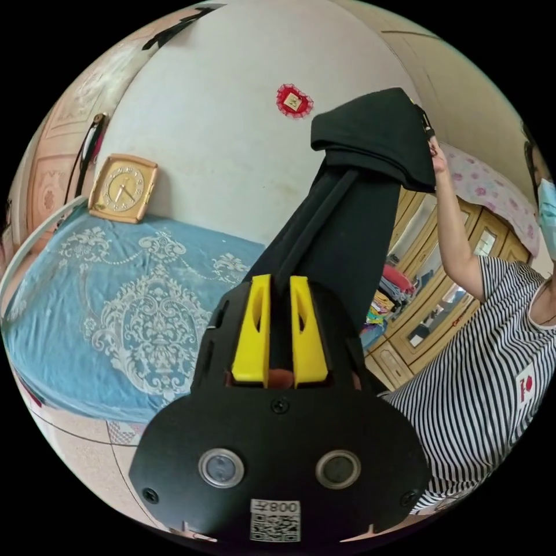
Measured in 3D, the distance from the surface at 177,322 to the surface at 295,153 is 149 cm.
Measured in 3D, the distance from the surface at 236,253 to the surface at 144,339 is 91 cm.
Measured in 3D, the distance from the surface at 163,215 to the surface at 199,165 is 48 cm.
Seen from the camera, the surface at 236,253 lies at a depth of 121 cm.
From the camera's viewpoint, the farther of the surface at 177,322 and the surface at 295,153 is the surface at 295,153.
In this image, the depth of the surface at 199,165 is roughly 93 cm.
